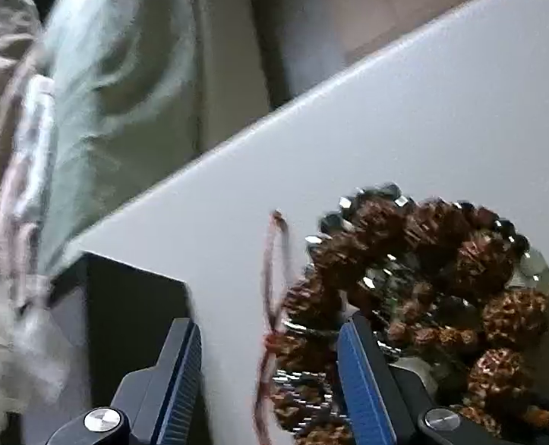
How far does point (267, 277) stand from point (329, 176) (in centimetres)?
4.9

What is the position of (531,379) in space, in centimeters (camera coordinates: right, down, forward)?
(6.6, 4.0, 10.2)

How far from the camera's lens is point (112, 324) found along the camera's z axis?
0.176 metres

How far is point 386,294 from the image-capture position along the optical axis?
0.436 feet

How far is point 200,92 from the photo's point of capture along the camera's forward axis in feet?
1.962

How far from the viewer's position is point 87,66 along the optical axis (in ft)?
1.546

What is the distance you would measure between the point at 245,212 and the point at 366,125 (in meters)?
0.068

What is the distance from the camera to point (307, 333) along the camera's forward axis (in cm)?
14.7

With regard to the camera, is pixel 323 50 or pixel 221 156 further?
pixel 323 50

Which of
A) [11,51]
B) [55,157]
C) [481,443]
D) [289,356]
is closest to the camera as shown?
[481,443]

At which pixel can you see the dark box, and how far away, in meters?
[135, 307], 0.191 meters

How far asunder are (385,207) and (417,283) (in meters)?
0.026

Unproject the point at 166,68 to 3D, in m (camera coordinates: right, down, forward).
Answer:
(-0.138, -0.198, 0.567)

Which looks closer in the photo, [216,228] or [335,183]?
[335,183]

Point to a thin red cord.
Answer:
(275,299)

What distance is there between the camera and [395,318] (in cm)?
12.8

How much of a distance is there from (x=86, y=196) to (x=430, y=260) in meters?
0.332

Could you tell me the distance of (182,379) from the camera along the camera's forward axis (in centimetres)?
9.7

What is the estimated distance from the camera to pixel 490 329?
110mm
